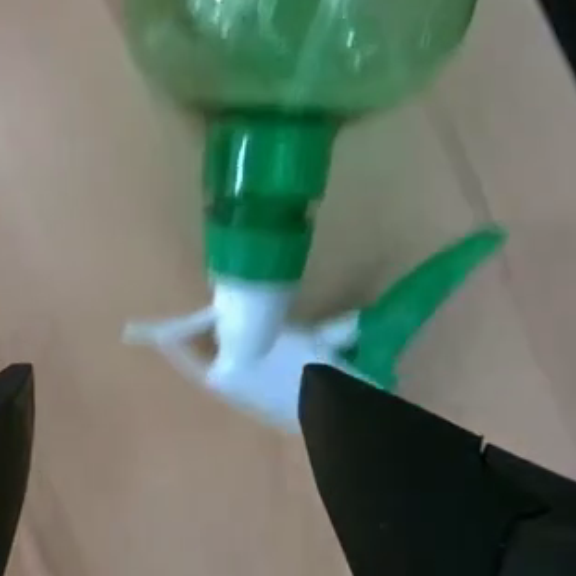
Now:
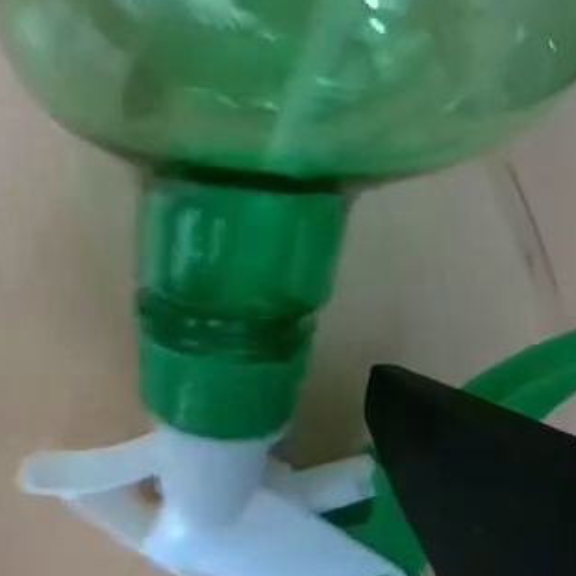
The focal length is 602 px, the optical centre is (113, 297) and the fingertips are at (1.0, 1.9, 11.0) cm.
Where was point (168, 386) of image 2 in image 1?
[222, 251]
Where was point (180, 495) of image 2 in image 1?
[230, 335]
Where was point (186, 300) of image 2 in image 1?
[233, 195]
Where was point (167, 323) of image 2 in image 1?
[222, 212]
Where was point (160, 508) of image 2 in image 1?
[217, 354]
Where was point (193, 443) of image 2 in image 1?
[243, 287]
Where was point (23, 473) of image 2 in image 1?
[124, 332]
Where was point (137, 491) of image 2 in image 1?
[202, 345]
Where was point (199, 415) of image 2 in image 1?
[246, 267]
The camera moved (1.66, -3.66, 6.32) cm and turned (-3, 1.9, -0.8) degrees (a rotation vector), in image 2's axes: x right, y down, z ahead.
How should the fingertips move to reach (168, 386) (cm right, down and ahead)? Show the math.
In image 1: (222, 251)
Lens distortion: small
Corrected for the turn = (222, 251) rotated by (3, -1.9, 0.8) degrees = (203, 221)
Parallax in y = 221 - 386 = -165 px
Pixels from centre = 221 - 297 = -76 px
Depth = (focal length * move down - pixels from centre * move ahead) / parallax = (602 * (-3.66) - (-76) * 6.32) / (-165) = (-2203.32 - (-480.32)) / (-165) = -1723 / (-165) = 10.4 cm
Right of the camera = (x - centre x) * depth / focal length = (168 - 113) * 10.4 / 602 = 1.0 cm
Down from the camera = (y - centre y) * depth / focal length = (386 - 297) * 10.4 / 602 = 1.5 cm
From the fingertips = (right, down, depth) - fingertips = (1.0, 1.5, 10.4) - (1.0, 1.9, 11.0) = (0.0, -0.4, -0.6) cm
Is that point where the fingertips would close? yes
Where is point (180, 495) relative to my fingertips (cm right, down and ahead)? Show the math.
In image 1: (230, 335)
Lens distortion: small
Corrected for the turn = (230, 335) rotated by (3, -1.9, 0.8) degrees = (209, 305)
Parallax in y = 305 - 495 = -190 px
Pixels from centre = 305 - 297 = 8 px
Depth = (focal length * move down - pixels from centre * move ahead) / parallax = (602 * (-3.66) - 8 * 6.32) / (-190) = (-2203.32 - 50.56) / (-190) = -2253.88 / (-190) = 11.9 cm
Right of the camera = (x - centre x) * depth / focal length = (180 - 113) * 11.9 / 602 = 1.3 cm
Down from the camera = (y - centre y) * depth / focal length = (495 - 297) * 11.9 / 602 = 3.9 cm
From the fingertips = (right, down, depth) - fingertips = (1.3, 3.9, 11.9) - (1.0, 1.9, 11.0) = (0.3, 2.0, 0.9) cm
Is that point where the fingertips would close? no
